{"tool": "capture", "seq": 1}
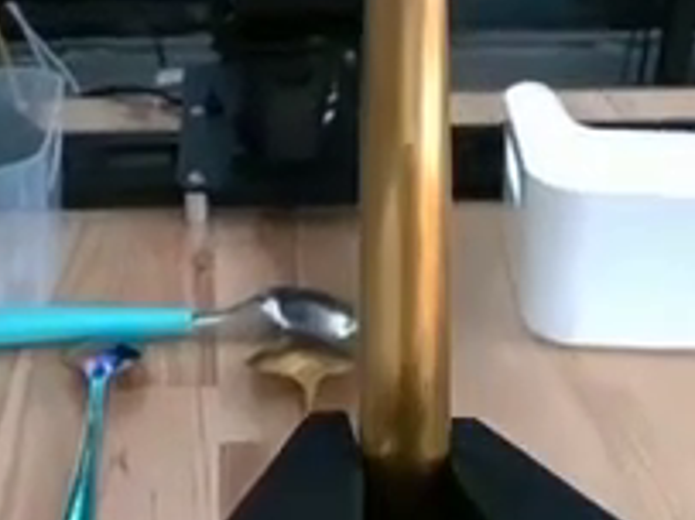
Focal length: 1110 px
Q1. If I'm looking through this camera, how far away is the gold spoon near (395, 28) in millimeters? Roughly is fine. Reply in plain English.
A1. Close to 104 millimeters.

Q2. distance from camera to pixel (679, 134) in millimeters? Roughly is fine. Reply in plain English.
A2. Estimated at 584 millimeters.

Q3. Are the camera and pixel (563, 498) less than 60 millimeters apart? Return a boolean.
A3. false

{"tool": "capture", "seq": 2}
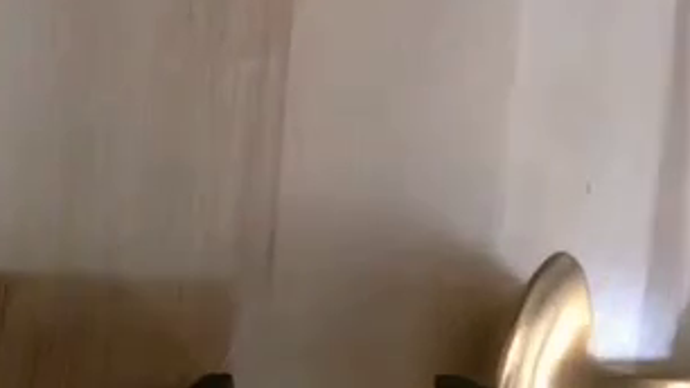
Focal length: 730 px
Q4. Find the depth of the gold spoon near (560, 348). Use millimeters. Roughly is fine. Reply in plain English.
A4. Approximately 128 millimeters.

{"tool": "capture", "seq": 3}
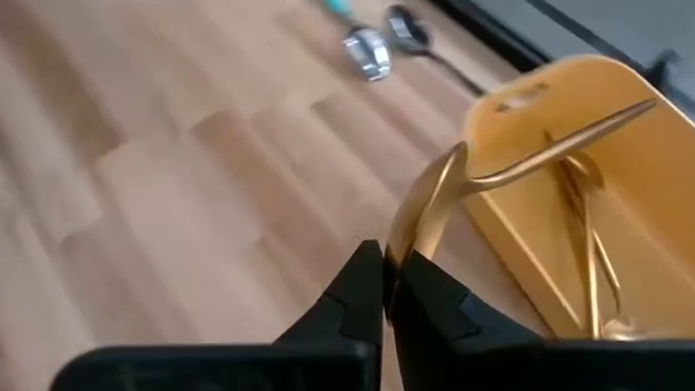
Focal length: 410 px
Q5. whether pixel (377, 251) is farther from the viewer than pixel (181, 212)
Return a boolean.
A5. false

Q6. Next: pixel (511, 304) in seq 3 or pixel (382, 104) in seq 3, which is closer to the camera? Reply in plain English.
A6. Pretty sure it's pixel (511, 304) in seq 3.

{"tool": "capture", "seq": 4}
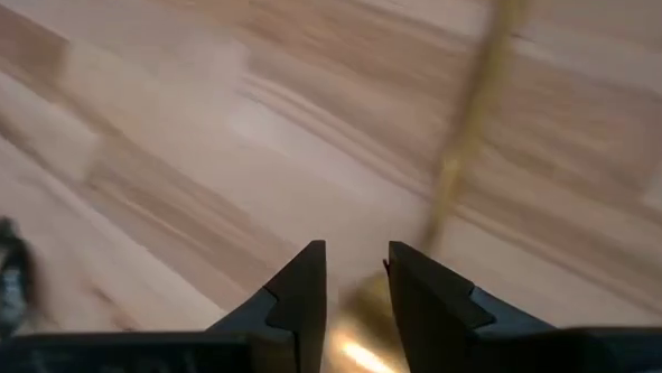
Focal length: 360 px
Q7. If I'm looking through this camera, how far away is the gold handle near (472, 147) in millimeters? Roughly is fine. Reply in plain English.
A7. I'd estimate 138 millimeters.

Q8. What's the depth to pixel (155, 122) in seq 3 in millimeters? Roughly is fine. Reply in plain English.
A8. Close to 343 millimeters.

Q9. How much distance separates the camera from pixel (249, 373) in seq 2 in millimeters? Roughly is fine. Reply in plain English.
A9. It's 104 millimeters away.

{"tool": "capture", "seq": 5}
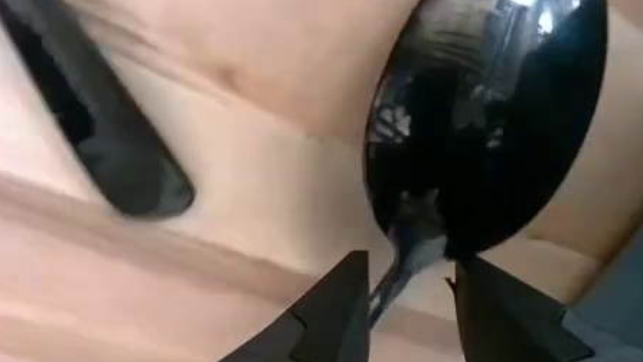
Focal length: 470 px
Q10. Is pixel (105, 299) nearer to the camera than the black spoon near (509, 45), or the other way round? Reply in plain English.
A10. The black spoon near (509, 45), I think.

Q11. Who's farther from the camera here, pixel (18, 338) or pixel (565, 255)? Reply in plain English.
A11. That's pixel (18, 338).

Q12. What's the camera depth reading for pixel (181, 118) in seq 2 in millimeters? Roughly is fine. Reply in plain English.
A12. Roughly 100 millimeters.

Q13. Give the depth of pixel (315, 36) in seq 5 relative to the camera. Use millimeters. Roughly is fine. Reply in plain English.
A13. Maybe 92 millimeters.

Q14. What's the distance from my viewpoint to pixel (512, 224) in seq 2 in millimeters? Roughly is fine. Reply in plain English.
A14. Maybe 134 millimeters.

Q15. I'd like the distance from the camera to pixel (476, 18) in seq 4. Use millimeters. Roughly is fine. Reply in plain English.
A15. Looks like 137 millimeters.

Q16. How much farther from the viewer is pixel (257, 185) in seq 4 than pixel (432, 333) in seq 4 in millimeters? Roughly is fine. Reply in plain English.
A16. Around 106 millimeters, I think.

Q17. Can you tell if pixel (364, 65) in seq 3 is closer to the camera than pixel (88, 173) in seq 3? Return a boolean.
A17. false

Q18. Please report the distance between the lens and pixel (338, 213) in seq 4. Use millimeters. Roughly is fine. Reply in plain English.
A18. The camera is 161 millimeters from pixel (338, 213) in seq 4.

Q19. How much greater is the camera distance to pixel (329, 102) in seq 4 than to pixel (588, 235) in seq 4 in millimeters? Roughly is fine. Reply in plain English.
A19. Roughly 37 millimeters farther from the camera.

